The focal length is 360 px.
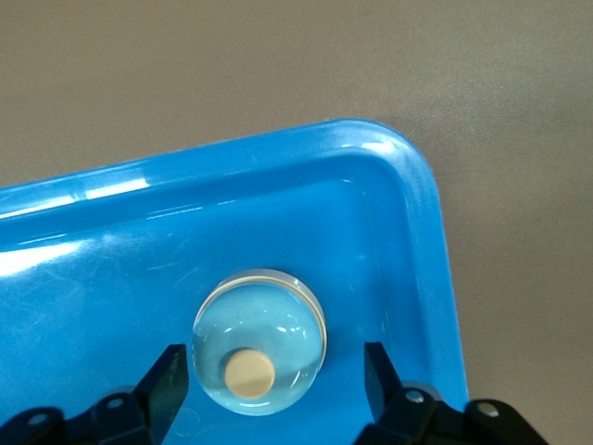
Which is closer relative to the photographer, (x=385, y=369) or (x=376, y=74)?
(x=385, y=369)

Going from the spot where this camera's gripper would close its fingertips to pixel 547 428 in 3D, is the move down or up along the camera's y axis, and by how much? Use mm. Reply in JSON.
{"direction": "down", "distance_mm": 48}

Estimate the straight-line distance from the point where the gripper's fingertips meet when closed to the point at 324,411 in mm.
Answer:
50

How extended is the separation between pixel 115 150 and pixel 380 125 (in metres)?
0.127

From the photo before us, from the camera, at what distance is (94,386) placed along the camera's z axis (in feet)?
0.608

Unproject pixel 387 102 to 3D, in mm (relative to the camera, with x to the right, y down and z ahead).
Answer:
(42, -58, 170)

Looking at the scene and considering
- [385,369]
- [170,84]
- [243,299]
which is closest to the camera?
[385,369]

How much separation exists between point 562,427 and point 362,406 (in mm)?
107

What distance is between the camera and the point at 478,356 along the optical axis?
0.184 m

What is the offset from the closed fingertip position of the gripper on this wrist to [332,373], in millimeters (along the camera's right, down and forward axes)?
(28, 17, 20)

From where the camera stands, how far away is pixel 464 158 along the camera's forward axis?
0.173 meters

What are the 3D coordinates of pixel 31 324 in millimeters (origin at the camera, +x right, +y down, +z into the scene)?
(-136, 51, 182)

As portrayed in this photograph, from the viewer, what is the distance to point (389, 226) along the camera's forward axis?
0.161 metres

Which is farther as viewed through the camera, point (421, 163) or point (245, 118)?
point (245, 118)

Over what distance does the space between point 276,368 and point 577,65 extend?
19.5 cm

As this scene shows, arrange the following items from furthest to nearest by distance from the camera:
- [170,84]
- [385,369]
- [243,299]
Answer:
[170,84] → [243,299] → [385,369]

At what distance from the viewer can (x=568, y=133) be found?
0.562 feet

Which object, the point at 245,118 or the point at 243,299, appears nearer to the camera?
the point at 243,299

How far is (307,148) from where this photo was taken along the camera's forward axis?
0.458 feet

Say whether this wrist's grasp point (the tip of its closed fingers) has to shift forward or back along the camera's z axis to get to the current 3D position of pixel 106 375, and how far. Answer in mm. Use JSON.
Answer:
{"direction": "forward", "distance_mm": 21}

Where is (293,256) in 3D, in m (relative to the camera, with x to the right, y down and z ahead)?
(-0.003, 0.016, 0.177)

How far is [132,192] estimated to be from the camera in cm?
14.3

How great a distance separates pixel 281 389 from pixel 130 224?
106 millimetres

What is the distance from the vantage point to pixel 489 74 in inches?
6.64

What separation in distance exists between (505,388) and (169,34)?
0.245 meters

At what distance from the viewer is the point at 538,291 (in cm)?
18.0

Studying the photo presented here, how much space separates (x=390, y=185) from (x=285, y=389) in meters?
0.095
